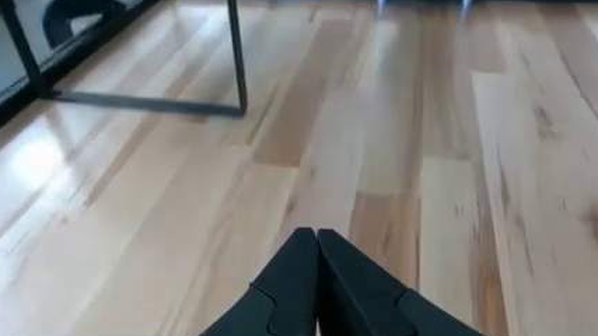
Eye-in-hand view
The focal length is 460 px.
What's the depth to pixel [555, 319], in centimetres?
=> 23.6cm
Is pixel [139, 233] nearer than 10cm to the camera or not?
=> No
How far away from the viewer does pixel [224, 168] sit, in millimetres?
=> 341mm
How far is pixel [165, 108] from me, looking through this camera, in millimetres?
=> 409mm
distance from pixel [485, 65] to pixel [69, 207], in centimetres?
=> 39.4cm
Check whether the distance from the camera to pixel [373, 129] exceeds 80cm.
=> No
